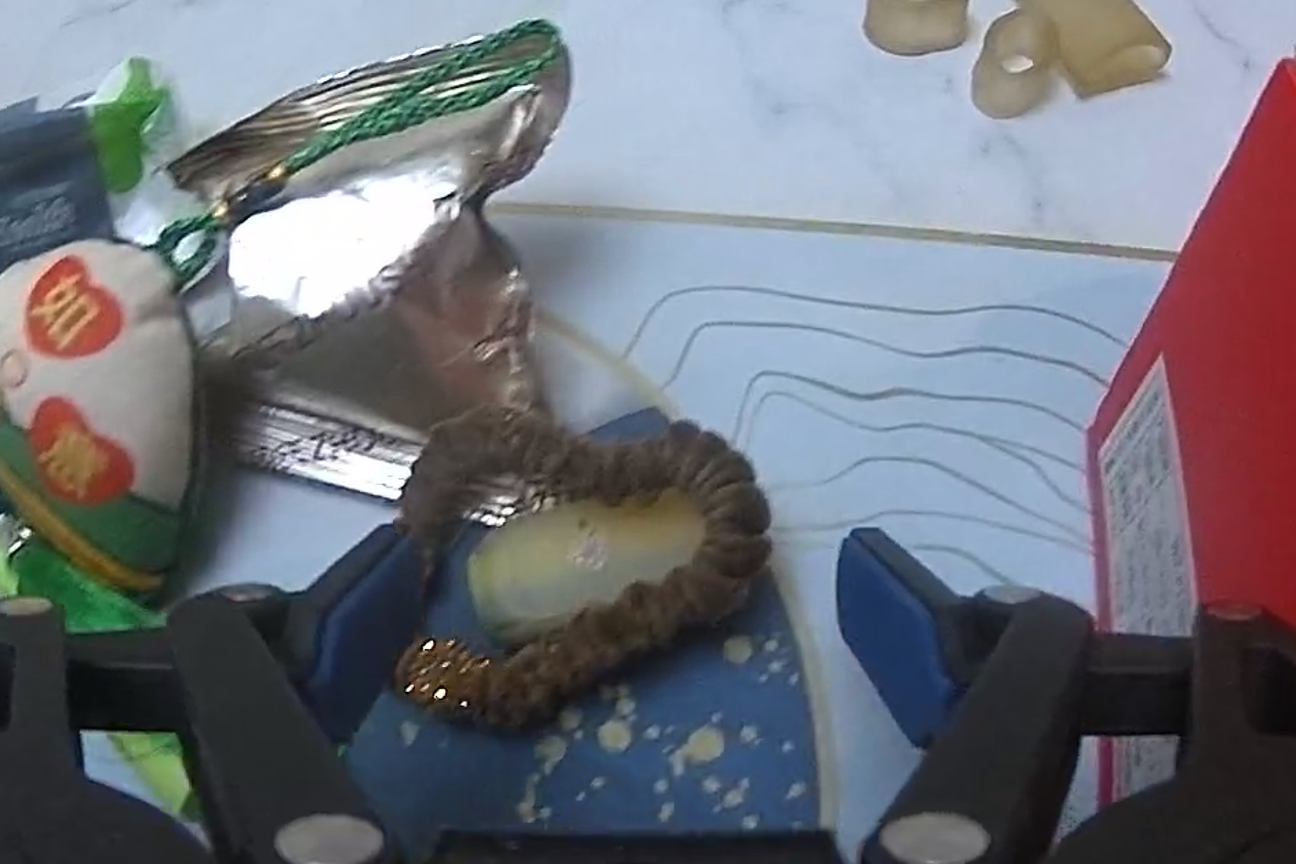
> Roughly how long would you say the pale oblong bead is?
about 4.4 centimeters
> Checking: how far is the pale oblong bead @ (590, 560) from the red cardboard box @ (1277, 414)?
about 11.7 centimeters
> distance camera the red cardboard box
about 12.1 centimeters
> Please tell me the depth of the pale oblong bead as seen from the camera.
about 17.9 centimeters
